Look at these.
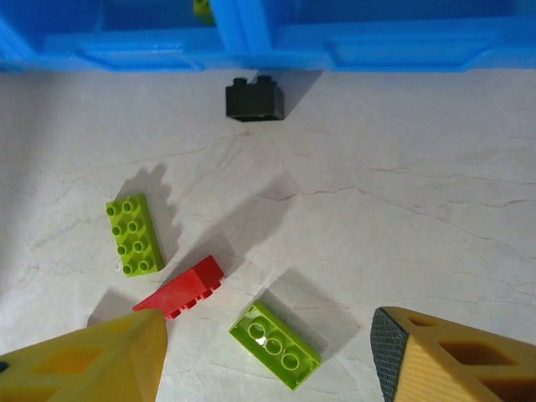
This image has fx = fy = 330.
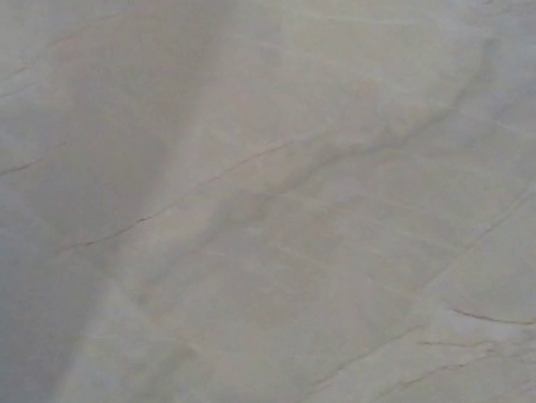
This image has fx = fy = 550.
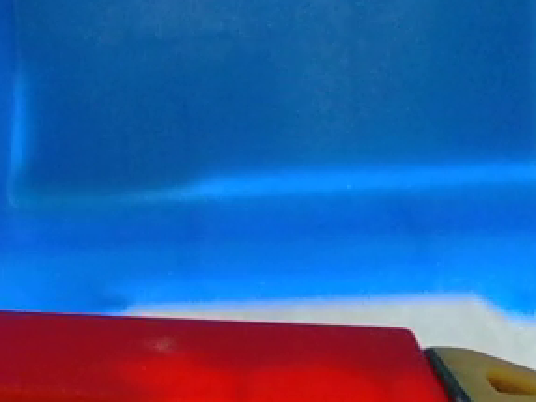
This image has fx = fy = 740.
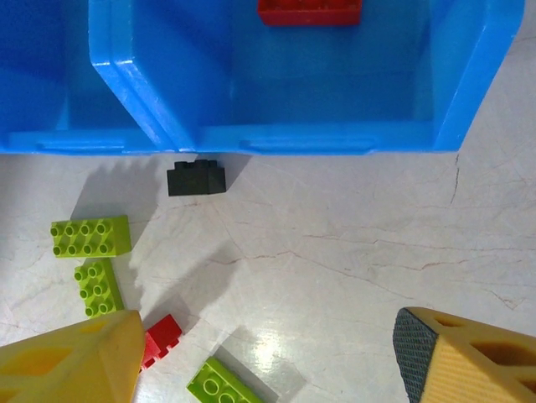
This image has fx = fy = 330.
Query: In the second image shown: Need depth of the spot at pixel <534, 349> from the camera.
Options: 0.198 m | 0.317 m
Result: 0.198 m
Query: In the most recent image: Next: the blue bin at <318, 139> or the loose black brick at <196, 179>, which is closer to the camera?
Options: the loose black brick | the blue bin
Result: the blue bin
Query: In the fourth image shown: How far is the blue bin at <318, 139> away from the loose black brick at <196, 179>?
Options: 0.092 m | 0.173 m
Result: 0.092 m
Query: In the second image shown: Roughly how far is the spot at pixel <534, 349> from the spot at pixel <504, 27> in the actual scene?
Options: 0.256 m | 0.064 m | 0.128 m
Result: 0.128 m
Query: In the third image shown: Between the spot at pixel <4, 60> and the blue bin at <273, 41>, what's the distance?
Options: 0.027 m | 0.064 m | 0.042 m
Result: 0.064 m
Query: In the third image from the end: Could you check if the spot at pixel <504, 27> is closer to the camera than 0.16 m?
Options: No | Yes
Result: No
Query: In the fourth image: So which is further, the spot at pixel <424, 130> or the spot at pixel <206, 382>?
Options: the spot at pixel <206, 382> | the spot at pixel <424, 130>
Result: the spot at pixel <206, 382>
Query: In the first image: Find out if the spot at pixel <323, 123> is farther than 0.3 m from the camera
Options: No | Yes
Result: No
